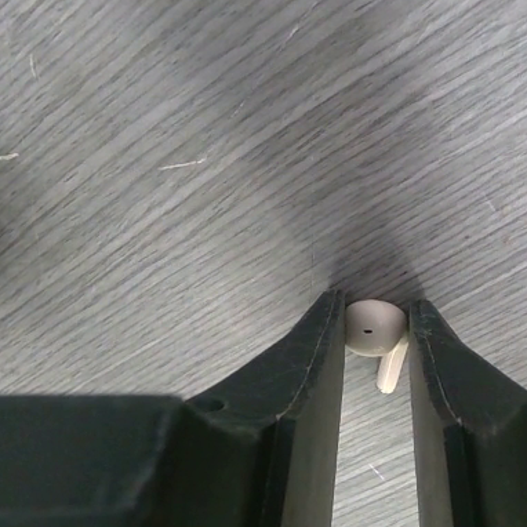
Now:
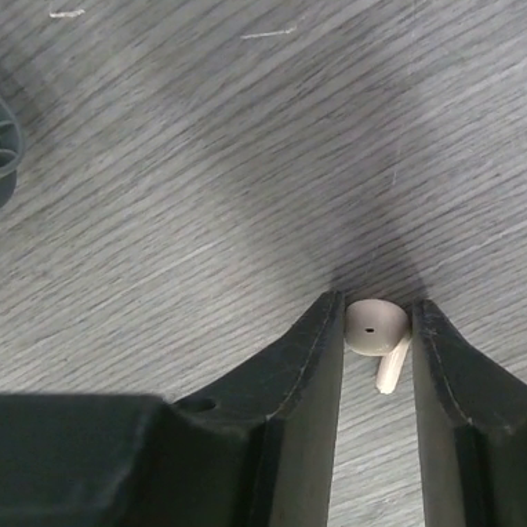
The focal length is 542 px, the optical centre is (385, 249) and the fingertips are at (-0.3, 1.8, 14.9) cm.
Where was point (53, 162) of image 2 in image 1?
[7, 278]
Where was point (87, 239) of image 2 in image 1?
[46, 341]
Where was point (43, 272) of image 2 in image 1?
[10, 370]
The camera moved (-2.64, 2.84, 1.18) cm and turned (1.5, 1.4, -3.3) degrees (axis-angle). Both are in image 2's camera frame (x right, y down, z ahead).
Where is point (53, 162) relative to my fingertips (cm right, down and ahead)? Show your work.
In image 1: (7, 278)
Lens distortion: small
With the camera's turn undone = (7, 278) rotated by (-1.5, -1.4, 3.3) degrees = (-15, 270)
Shift in y = 270 - 162 = 108 px
Pixels from centre = 270 - 249 = 21 px
Depth = (focal length · move down - pixels from centre · move ahead) / shift = (542 · 2.84 - 21 · 1.18) / 108 = (1539.28 - 24.78) / 108 = 1514.5 / 108 = 14.0 cm
Right of the camera ≈ -8.7 cm
Down from the camera ≈ -2.3 cm
From the fingertips = (right, down, depth) - fingertips = (-8.7, -2.3, 14.0) - (-0.3, 1.8, 14.9) = (-8.4, -4.1, -0.9) cm
Between the fingers? no
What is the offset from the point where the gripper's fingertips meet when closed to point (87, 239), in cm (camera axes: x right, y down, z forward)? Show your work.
In image 1: (46, 341)
Lens distortion: small
With the camera's turn undone = (46, 341) rotated by (-1.5, -1.4, 3.3) degrees = (20, 337)
Shift in y = 337 - 239 = 98 px
Pixels from centre = 337 - 249 = 88 px
Depth = (focal length · move down - pixels from centre · move ahead) / shift = (542 · 2.84 - 88 · 1.18) / 98 = (1539.28 - 103.84) / 98 = 1435.44 / 98 = 14.6 cm
Right of the camera = (x - centre x) · depth / focal length = (87 - 385) · 14.6 / 542 = -8.0 cm
Down from the camera = (y - centre y) · depth / focal length = (239 - 249) · 14.6 / 542 = -0.3 cm
From the fingertips = (right, down, depth) - fingertips = (-8.0, -0.3, 14.6) - (-0.3, 1.8, 14.9) = (-7.7, -2.1, -0.3) cm
Between the fingers? no
